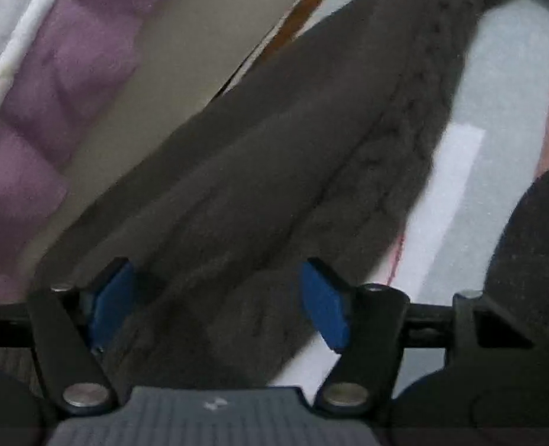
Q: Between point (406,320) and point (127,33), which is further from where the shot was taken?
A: point (127,33)
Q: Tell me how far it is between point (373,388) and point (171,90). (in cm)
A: around 22.4 cm
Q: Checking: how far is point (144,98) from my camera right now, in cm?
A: around 23.8 cm
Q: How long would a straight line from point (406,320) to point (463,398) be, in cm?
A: around 3.3 cm
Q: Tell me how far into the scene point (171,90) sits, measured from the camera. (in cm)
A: around 24.9 cm
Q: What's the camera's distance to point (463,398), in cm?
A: around 6.3 cm
